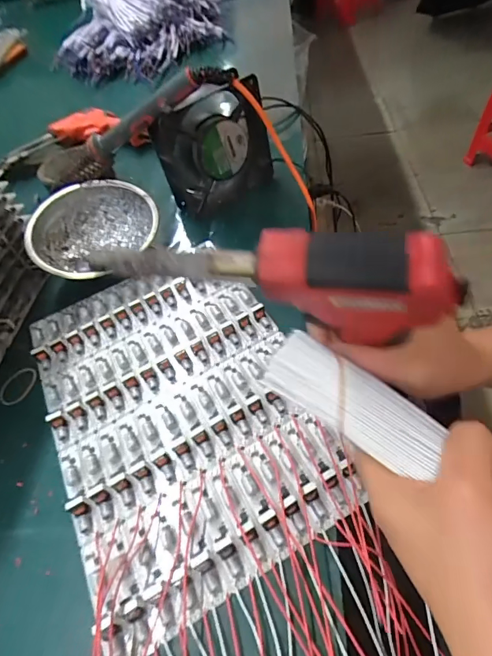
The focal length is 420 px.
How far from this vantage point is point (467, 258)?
1298 millimetres

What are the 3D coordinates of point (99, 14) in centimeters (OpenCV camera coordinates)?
(-33.0, -71.7, 98.0)

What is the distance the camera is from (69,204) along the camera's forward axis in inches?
18.91

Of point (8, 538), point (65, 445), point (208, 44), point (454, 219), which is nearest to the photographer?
point (8, 538)

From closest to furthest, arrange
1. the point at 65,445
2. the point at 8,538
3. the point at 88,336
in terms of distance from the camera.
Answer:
1. the point at 8,538
2. the point at 65,445
3. the point at 88,336

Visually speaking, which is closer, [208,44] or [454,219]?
[208,44]

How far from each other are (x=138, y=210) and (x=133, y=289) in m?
0.10

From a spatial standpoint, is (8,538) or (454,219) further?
(454,219)

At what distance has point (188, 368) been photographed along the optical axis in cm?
35.1

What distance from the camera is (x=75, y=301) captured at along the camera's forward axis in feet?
1.42

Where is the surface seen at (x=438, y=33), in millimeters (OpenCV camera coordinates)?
(860, -1310, 1778)

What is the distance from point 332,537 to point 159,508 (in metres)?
0.11

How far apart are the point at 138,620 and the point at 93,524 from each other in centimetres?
6.8

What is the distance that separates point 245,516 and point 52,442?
16.1cm

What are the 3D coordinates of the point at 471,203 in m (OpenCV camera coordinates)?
(0.789, -0.434, 1.399)

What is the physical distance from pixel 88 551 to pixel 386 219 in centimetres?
140.7

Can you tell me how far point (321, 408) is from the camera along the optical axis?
0.735 ft

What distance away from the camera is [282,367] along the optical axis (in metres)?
0.24

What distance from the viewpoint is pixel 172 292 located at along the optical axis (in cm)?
40.6

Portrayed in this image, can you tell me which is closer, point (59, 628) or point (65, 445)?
point (59, 628)

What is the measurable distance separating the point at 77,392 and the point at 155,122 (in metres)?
0.26

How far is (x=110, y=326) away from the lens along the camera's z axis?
39.7 cm

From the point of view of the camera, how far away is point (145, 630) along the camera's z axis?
247 mm
